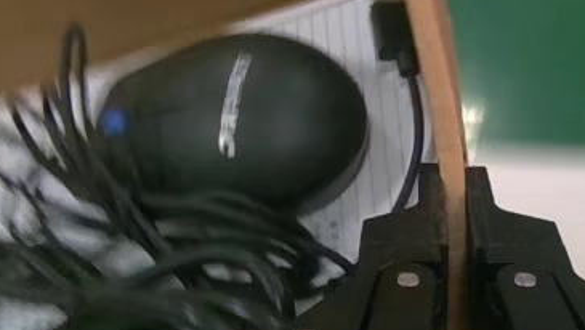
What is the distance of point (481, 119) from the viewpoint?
0.331m

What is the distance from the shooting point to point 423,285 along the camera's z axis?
111 mm

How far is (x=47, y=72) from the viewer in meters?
0.289

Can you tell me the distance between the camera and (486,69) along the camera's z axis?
13.34 inches

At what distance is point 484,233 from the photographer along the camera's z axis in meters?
0.126

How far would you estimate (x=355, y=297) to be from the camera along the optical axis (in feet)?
0.362

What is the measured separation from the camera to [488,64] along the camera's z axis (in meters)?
0.339
